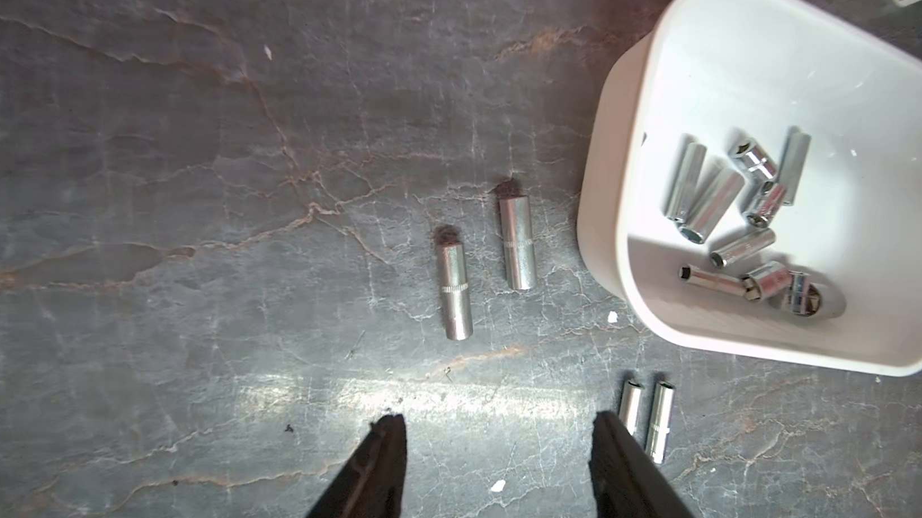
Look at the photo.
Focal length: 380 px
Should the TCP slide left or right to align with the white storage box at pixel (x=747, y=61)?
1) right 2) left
1)
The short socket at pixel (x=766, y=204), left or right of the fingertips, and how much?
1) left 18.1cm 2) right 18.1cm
2)
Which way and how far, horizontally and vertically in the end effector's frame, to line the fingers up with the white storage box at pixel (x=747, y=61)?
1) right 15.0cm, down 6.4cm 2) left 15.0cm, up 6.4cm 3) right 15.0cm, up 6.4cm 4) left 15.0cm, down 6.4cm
3)
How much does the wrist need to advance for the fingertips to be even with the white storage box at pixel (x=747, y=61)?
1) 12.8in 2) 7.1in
2)
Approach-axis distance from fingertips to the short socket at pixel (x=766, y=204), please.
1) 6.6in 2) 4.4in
1)
